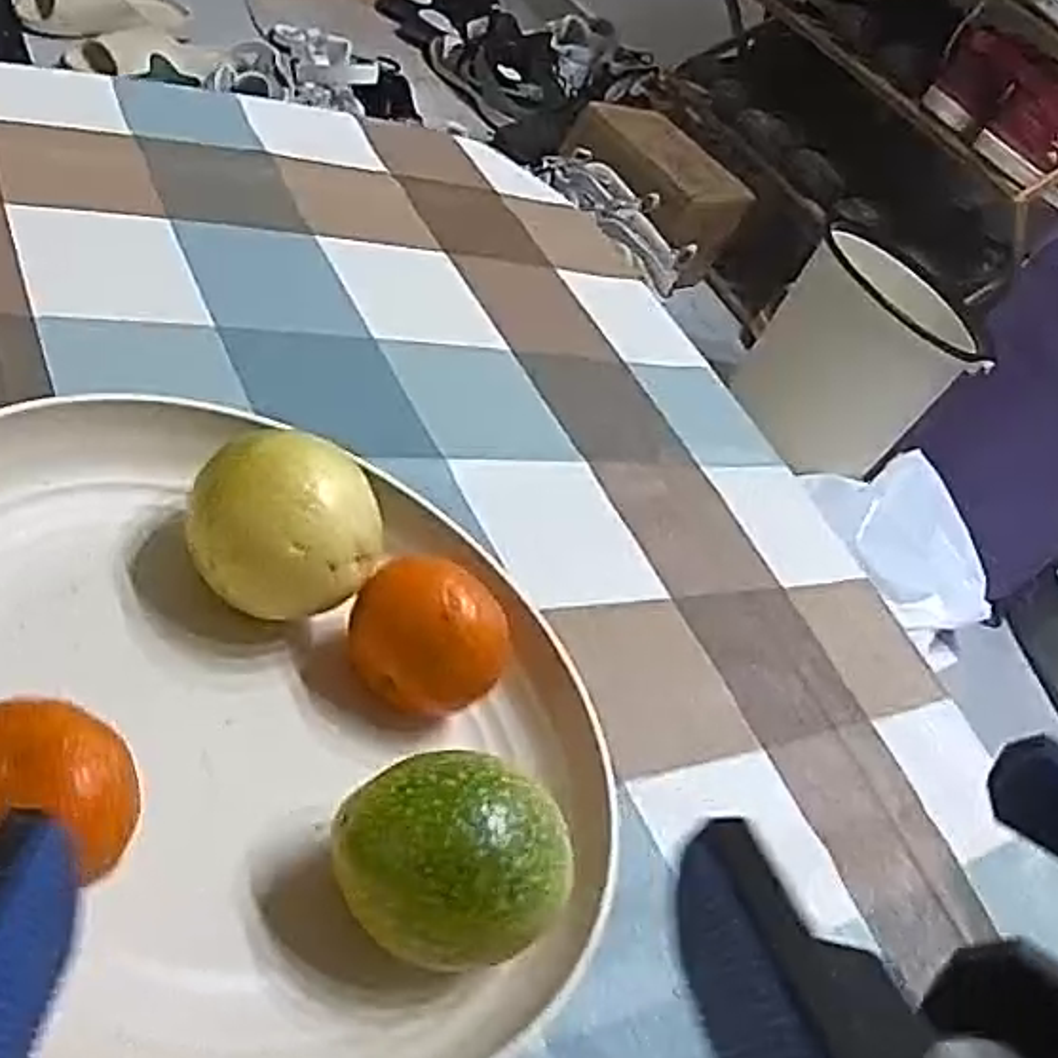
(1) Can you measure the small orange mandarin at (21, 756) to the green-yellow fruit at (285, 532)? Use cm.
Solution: Around 9.1 centimeters.
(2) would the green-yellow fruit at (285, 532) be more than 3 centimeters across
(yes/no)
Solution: Yes.
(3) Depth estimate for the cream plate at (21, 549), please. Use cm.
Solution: Around 28.3 centimeters.
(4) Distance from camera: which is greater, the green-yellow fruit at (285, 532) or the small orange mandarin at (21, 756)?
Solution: The green-yellow fruit.
